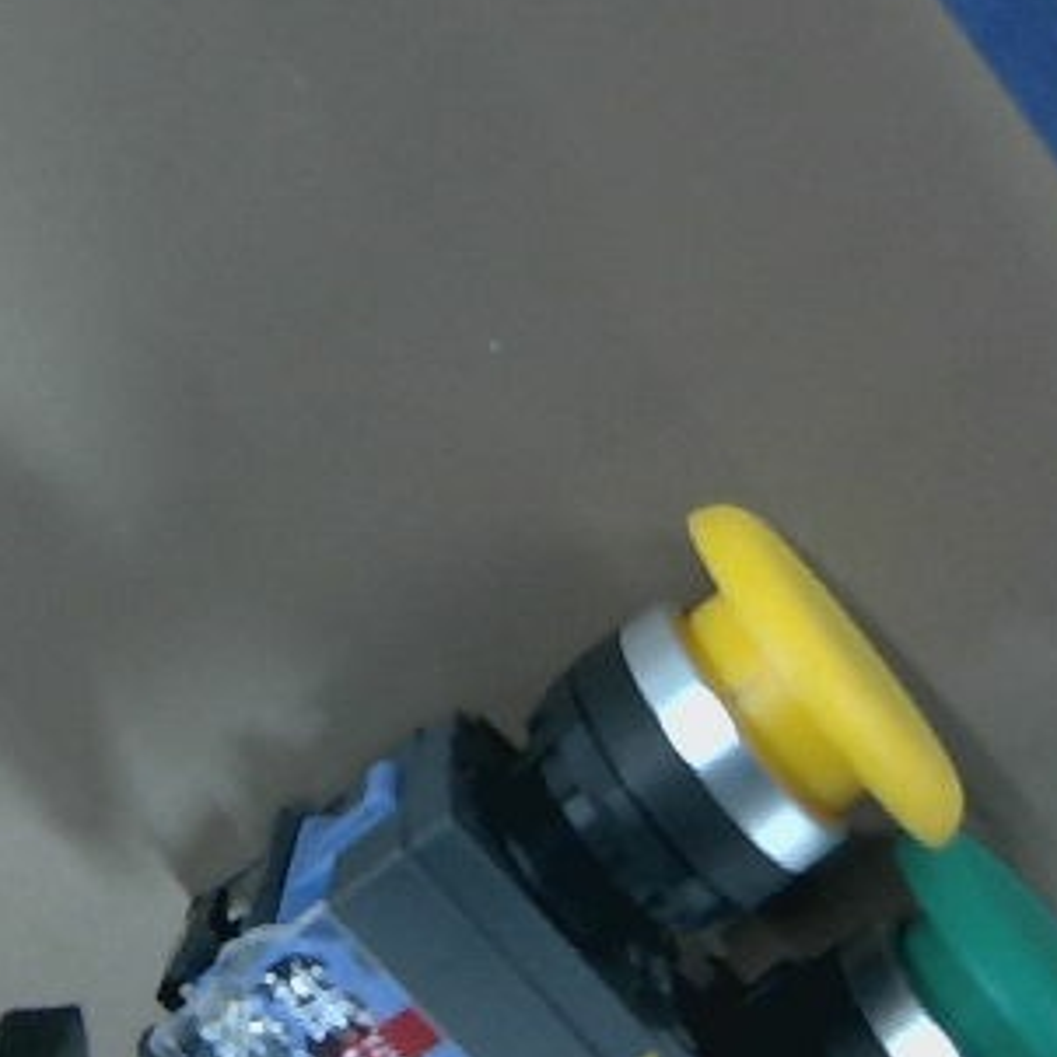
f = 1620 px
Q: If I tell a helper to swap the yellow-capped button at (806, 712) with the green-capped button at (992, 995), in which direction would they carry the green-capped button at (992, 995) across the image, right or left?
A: left
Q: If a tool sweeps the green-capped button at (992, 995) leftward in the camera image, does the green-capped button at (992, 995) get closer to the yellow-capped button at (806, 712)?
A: yes
